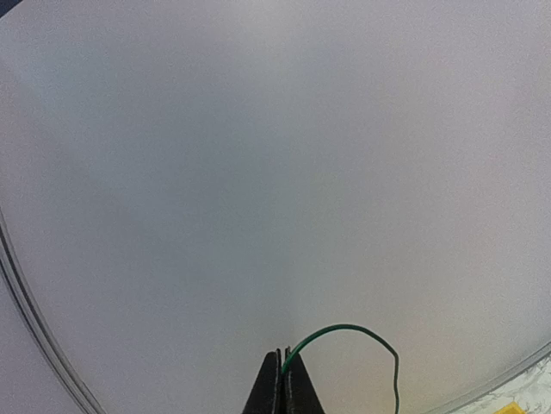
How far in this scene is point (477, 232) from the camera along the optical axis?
14.92 inches

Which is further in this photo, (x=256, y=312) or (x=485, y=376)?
(x=485, y=376)

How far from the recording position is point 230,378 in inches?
16.04

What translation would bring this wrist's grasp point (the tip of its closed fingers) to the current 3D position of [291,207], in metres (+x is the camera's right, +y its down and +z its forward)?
(0.012, -0.060, 0.261)

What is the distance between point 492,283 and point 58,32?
2.604 feet

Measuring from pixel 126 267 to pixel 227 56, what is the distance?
12.00 inches

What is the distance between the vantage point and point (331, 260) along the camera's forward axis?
372mm

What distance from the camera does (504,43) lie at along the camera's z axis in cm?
31.5

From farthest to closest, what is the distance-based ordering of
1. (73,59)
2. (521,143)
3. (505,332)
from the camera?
(505,332) → (521,143) → (73,59)

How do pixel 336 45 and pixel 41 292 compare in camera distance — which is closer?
pixel 336 45

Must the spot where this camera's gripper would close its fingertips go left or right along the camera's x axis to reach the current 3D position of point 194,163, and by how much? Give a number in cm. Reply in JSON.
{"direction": "left", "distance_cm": 10.5}

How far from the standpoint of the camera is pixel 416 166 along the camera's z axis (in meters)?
0.35

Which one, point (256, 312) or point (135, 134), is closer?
point (135, 134)

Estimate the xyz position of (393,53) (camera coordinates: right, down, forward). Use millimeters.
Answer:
(145, -205, 316)

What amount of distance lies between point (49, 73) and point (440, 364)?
2.607ft

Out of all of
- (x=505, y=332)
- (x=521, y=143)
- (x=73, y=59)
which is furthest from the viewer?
(x=505, y=332)

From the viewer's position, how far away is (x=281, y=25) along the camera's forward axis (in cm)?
30.2

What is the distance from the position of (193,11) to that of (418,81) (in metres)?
0.30

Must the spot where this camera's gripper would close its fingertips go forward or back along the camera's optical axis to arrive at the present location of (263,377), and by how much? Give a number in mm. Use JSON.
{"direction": "back", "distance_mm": 18}

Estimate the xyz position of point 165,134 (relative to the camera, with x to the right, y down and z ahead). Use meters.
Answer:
(-0.139, -0.094, 0.325)

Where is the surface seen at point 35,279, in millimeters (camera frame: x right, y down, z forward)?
(-407, 111, 356)

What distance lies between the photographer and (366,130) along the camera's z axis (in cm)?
33.8

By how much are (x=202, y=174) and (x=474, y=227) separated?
39.8 centimetres

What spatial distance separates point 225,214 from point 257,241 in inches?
2.06

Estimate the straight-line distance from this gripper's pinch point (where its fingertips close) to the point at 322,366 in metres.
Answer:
0.37

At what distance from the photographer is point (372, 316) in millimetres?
396

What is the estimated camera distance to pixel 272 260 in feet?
1.21
